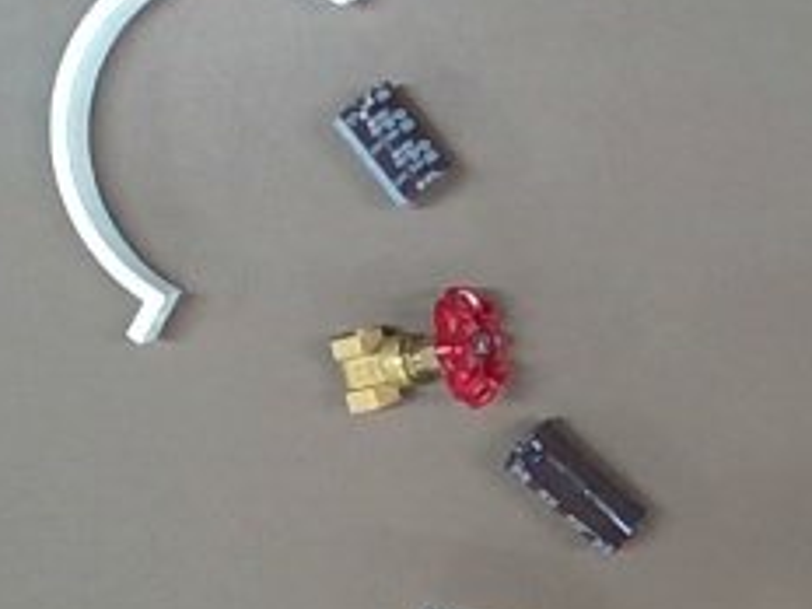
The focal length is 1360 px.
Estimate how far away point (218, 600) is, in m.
0.64
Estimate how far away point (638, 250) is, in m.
0.60
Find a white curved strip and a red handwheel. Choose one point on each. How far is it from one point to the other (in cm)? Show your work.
White curved strip: at (110, 15), depth ~ 57.3 cm
Red handwheel: at (467, 341), depth ~ 56.5 cm
Offset across the image ~ 20.5 cm
Depth offset = 57.3 - 56.5 = 0.8 cm
Straight-line distance = sqrt(offset across the image**2 + depth offset**2) = sqrt(20.5**2 + 0.8**2) = 20.5 cm
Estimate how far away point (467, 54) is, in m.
0.59
